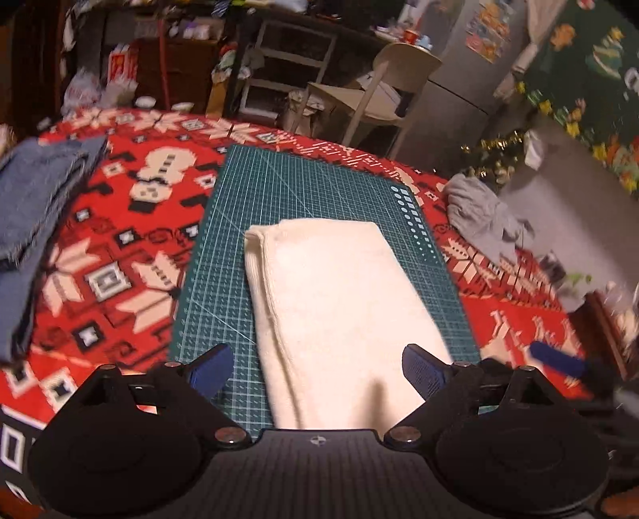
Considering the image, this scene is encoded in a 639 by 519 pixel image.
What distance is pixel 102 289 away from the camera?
0.198m

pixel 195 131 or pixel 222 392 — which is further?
pixel 195 131

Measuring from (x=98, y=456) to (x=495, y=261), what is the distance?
50.7 cm

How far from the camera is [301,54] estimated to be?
140.6 cm

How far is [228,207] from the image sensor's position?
303 mm

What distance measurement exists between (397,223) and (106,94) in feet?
6.030

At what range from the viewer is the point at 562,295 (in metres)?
0.976

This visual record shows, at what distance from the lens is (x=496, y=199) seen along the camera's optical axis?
458mm

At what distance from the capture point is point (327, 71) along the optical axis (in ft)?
4.895

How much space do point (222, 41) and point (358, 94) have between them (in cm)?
86.1

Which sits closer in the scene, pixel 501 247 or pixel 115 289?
pixel 115 289

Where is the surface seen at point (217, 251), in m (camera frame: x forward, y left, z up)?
(0.261, 0.092, 0.025)

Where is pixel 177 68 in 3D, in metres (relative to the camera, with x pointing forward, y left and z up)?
(1.185, 0.773, 1.156)

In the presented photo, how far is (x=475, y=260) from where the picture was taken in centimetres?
40.7

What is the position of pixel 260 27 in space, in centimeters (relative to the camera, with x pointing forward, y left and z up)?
(123.4, 33.9, 145.5)

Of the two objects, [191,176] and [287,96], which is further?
[287,96]

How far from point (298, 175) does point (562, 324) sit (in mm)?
513

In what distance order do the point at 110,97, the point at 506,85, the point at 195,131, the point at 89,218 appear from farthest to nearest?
1. the point at 110,97
2. the point at 506,85
3. the point at 195,131
4. the point at 89,218

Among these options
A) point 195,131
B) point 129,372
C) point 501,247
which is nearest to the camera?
point 129,372

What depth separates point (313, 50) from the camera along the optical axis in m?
1.390

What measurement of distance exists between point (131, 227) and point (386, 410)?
0.894ft

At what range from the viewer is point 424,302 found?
0.308 m

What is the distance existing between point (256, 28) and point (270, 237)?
5.781 ft
